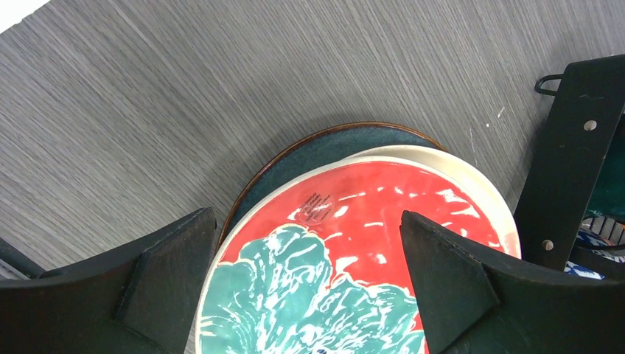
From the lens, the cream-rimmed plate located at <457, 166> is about 22.7 centimetres away.
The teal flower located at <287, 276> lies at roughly 20.2 centimetres from the camera.
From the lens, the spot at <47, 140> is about 18.0 centimetres away.
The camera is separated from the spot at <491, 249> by 9.6 centimetres.
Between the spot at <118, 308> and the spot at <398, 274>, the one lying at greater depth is the spot at <398, 274>.
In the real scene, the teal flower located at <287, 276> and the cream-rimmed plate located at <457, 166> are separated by 14.1 centimetres, point to point.
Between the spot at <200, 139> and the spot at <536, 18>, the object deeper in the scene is the spot at <536, 18>.
